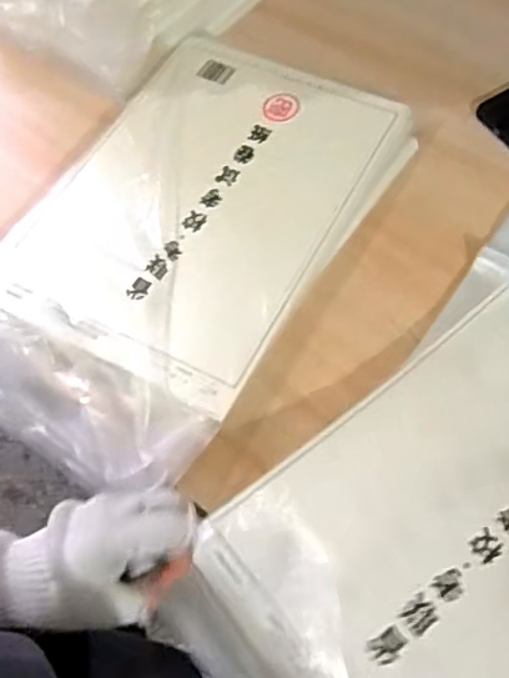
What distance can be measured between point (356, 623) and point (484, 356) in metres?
0.242

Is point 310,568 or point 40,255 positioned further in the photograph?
point 40,255

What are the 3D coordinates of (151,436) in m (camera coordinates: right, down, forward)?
(-0.082, 0.078, 0.576)

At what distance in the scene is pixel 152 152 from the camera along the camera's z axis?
715mm

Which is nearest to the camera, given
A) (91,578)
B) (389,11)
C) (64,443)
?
(91,578)

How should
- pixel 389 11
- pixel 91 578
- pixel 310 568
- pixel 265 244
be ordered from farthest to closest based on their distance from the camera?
1. pixel 389 11
2. pixel 265 244
3. pixel 310 568
4. pixel 91 578

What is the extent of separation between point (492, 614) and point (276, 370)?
0.832 ft

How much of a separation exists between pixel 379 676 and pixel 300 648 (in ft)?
0.185

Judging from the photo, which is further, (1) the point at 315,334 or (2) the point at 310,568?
(1) the point at 315,334

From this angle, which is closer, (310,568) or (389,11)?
(310,568)

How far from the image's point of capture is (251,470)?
0.576 m

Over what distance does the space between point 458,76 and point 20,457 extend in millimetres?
1133

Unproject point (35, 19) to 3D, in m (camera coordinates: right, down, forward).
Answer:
(-0.229, -0.335, 0.749)

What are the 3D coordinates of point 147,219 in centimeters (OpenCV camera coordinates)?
(-9.9, -11.2, 66.9)

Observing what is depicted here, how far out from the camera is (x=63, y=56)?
0.814 m

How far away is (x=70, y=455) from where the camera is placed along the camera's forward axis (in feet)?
1.902

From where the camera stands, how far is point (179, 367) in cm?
59.5

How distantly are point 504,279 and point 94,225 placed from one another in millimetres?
377

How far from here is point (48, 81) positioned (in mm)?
822

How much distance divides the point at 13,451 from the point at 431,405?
112.7 centimetres

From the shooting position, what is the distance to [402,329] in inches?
24.89

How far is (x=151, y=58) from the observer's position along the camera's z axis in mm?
754

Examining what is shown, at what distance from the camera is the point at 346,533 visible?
515mm
